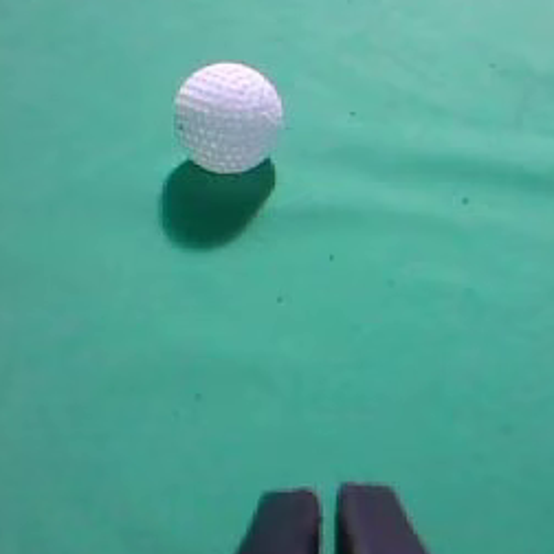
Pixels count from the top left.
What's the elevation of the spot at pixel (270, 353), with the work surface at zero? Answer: around 0 mm
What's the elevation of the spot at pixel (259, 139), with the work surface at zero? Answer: around 21 mm
